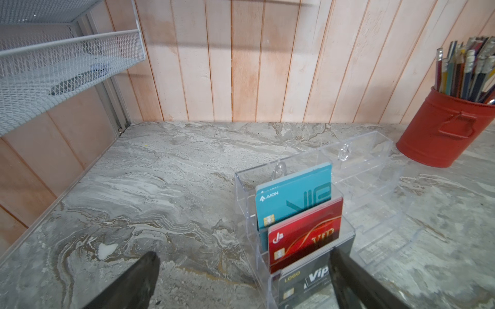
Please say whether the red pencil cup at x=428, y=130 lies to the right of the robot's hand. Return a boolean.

True

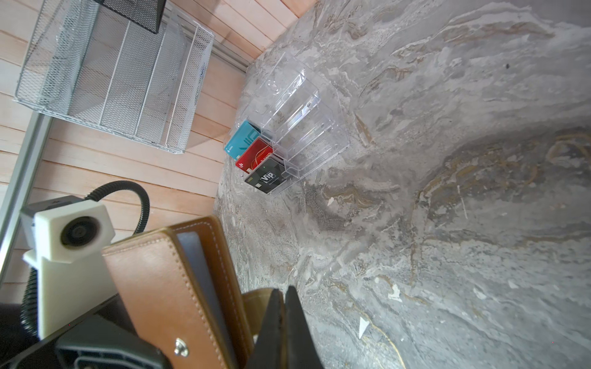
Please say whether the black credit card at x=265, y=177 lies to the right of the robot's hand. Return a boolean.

False

